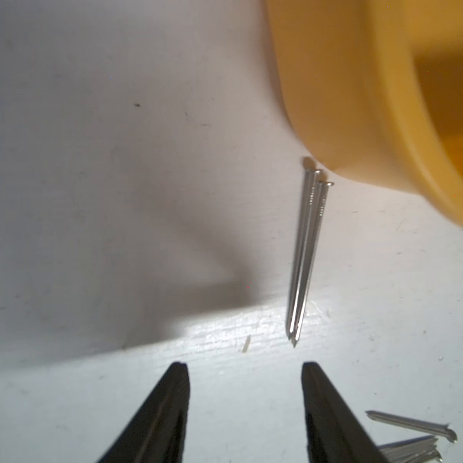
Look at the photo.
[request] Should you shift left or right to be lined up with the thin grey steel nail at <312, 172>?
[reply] right
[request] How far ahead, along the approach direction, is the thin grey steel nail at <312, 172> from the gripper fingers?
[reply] 0.046 meters
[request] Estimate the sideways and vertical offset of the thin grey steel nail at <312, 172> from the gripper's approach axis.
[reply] right: 0.027 meters, up: 0.057 meters
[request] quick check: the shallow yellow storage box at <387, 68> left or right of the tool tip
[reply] right
